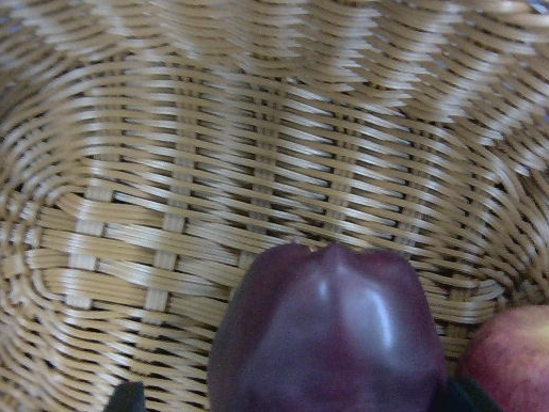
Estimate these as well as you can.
- L/R offset to the wicker basket located at (133, 124) from the tips in m? Round it. Use signs: + is right.
= -0.06
- Find the depth of the wicker basket located at (133, 124). In m, please. Round it.
= 0.20
- What is the distance that the fingertips are from the red apple located at (529, 357) in m? Round it.
= 0.08
